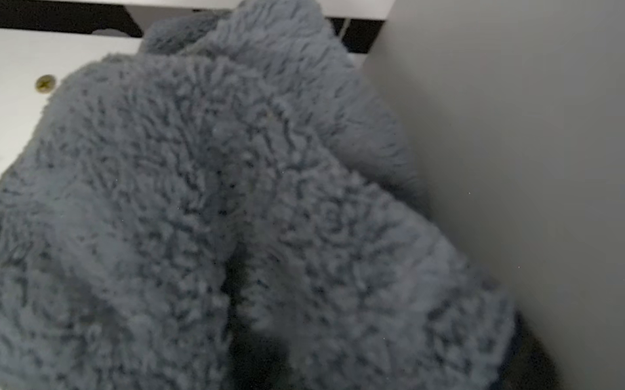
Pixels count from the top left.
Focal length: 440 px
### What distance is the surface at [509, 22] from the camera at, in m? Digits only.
0.091

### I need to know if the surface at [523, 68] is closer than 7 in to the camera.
yes

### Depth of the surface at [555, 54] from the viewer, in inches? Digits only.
3.2

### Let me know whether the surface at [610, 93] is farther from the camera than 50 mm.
yes

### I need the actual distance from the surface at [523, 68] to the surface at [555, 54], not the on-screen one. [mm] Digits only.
7

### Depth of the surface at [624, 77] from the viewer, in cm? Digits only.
7.2

